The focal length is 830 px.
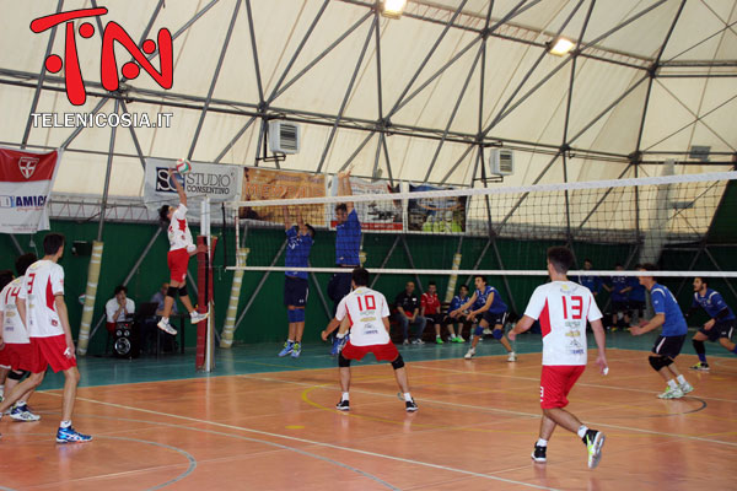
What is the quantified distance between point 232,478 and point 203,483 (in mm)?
258

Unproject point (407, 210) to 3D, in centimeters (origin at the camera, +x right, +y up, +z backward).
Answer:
(101, 91, -2167)

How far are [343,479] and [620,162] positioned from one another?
22374mm

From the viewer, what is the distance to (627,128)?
2600 cm

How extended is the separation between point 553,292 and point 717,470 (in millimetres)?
1931

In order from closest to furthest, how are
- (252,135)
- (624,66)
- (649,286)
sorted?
1. (649,286)
2. (252,135)
3. (624,66)

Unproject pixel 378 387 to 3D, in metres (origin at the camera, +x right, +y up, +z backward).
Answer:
(0.15, -2.06, -12.08)

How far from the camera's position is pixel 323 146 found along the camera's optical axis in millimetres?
20688

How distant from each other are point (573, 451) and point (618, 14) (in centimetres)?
1777

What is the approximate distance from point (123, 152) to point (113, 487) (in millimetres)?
12739

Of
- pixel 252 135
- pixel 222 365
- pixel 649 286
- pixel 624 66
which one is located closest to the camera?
pixel 649 286

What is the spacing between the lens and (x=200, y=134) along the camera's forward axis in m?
18.7

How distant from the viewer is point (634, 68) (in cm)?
2494

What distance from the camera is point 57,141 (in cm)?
1686

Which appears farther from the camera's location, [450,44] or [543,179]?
[543,179]

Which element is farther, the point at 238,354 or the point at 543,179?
the point at 543,179

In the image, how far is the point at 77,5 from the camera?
1593cm

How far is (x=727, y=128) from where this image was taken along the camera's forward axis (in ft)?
83.4

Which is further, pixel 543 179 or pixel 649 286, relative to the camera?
pixel 543 179

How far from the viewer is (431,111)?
2200 cm

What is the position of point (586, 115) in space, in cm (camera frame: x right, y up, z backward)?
(652, 388, -2486)

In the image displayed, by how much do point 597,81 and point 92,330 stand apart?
15.7m

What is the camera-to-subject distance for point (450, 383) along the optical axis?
41.0 ft
